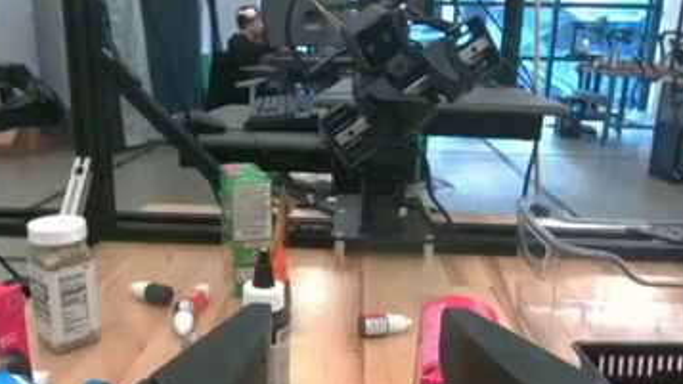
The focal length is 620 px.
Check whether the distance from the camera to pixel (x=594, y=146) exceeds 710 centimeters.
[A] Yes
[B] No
B
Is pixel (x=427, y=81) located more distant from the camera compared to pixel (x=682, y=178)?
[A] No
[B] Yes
A
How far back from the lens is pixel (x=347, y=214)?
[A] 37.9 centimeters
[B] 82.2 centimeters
B
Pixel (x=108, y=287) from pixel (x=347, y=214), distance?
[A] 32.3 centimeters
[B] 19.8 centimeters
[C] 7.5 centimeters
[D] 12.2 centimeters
A
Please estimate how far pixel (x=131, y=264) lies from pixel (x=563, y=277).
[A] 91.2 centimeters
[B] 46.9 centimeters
B
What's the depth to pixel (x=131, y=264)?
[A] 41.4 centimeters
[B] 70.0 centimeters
B
